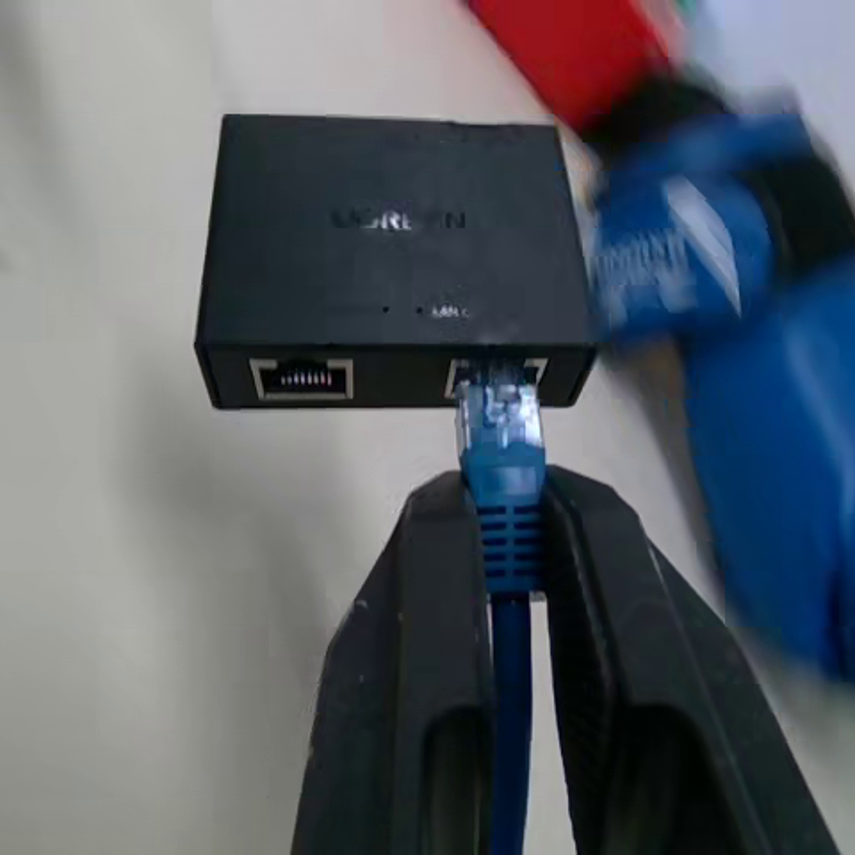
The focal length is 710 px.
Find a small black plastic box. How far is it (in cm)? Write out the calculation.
Location: (387, 253)
Edge pixels: (205, 262), (583, 262)
Span in pixels = 583 − 205 = 378 px
Real span ≈ 5.6 cm
Depth = focal length × real span / span in pixels = 710 × 5.6 / 378 = 10.5 cm
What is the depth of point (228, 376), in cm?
10.1
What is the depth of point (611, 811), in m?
0.066
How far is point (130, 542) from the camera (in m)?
0.149
